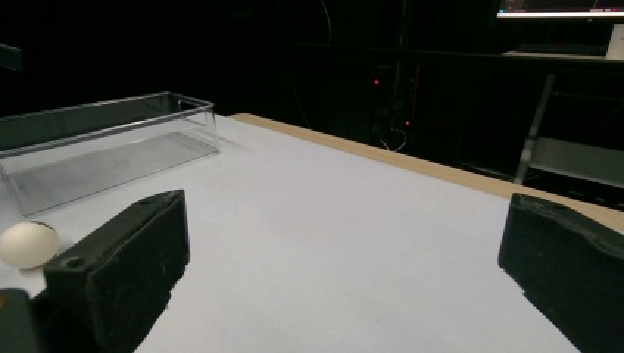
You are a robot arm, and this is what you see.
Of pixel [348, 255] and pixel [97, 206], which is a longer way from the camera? Pixel [97, 206].
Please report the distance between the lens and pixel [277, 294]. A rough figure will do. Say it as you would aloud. Twenty-five centimetres.
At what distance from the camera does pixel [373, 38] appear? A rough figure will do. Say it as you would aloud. One hundred forty-seven centimetres.
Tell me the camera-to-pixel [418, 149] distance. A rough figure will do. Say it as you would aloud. One hundred seventy-two centimetres.
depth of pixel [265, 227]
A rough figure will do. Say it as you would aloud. Thirty-three centimetres.
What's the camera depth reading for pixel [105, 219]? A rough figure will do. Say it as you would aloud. Thirty-four centimetres.
